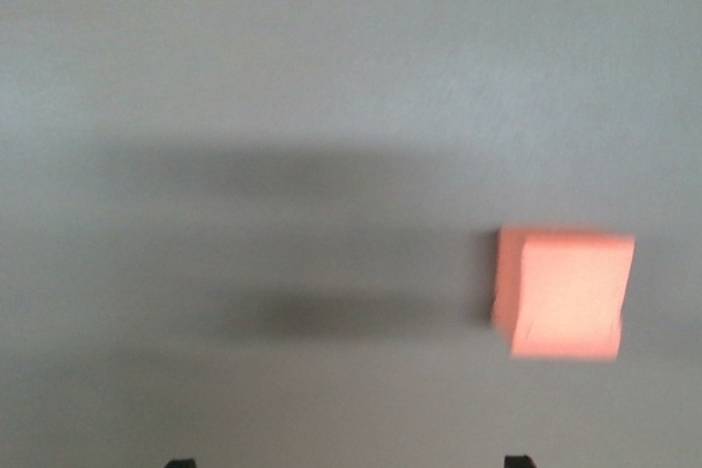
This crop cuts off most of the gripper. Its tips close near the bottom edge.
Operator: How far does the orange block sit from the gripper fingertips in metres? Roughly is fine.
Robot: 0.17
